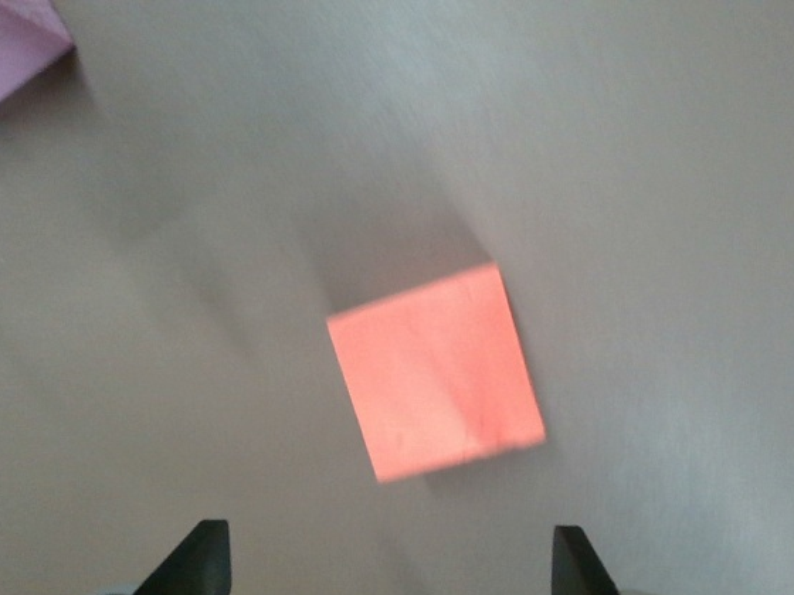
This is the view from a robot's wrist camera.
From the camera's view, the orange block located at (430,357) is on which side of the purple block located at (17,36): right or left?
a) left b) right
b) right
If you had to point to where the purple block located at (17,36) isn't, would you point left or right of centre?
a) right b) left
a) right
